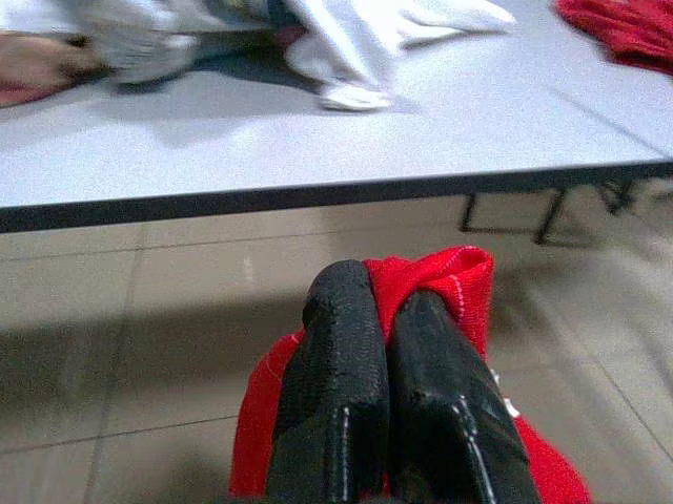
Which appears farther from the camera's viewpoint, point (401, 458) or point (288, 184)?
point (288, 184)

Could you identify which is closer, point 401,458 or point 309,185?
point 401,458

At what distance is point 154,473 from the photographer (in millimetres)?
823

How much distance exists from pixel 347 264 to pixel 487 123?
28.8 cm

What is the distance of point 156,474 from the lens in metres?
0.822

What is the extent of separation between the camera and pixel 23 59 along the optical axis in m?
0.296

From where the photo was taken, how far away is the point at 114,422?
883 millimetres

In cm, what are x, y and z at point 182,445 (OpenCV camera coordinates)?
(-31.7, 38.8, 85.8)

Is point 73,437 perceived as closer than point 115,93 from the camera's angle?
No

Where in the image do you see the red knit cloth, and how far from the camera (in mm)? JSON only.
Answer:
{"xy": [447, 289], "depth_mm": 78}

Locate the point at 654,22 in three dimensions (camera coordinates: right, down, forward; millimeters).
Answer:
(360, -264, 497)

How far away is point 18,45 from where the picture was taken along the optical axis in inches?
11.53

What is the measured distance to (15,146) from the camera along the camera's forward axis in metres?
0.266

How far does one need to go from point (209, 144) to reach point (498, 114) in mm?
225

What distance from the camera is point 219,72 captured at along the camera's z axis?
14.69 inches

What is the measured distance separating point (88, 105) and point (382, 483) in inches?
13.67

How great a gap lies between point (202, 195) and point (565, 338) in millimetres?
1112

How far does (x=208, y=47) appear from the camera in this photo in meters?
0.370
